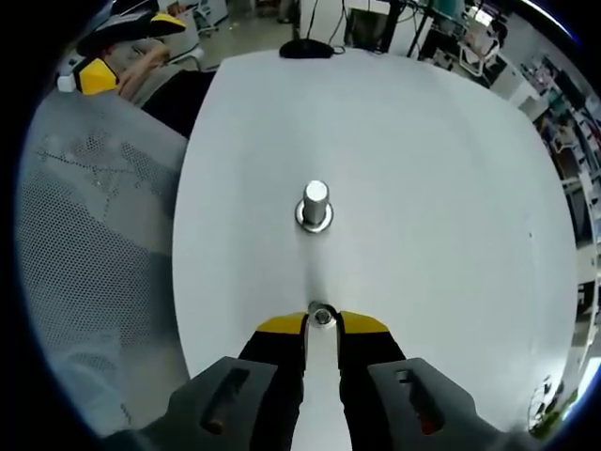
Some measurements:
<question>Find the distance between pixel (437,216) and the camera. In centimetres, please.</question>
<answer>21.7 cm.</answer>
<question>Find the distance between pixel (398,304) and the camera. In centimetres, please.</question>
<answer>18.8 cm.</answer>
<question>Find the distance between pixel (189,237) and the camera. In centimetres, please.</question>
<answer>20.0 cm.</answer>
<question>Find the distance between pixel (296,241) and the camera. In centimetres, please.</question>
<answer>20.3 cm.</answer>
